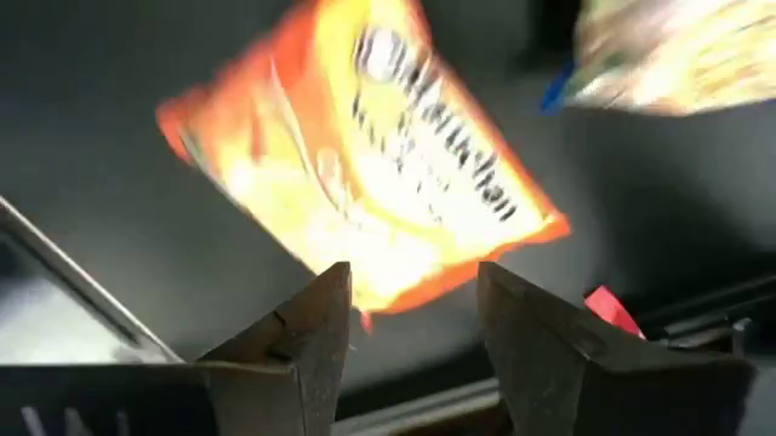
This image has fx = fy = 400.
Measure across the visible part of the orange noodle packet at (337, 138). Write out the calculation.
True size ≈ 15.0 cm
Opposite edges: (267, 36), (444, 292)
Size in the image = √((444 − 267)² + (292 − 36)²) = 311 px
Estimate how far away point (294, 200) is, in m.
0.182
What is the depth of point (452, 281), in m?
0.209
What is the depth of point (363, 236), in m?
0.187
